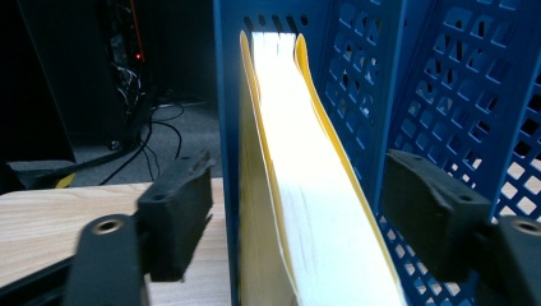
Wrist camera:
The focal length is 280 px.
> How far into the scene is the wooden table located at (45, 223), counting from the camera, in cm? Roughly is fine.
31 cm, roughly.
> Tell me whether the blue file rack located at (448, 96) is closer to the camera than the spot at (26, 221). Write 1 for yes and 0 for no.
1
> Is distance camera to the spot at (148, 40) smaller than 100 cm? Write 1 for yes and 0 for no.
0
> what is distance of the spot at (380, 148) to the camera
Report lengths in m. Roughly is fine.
It's about 0.15 m away.
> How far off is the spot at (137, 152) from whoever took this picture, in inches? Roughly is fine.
54 in, roughly.
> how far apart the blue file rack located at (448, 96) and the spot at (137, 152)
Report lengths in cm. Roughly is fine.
About 142 cm apart.
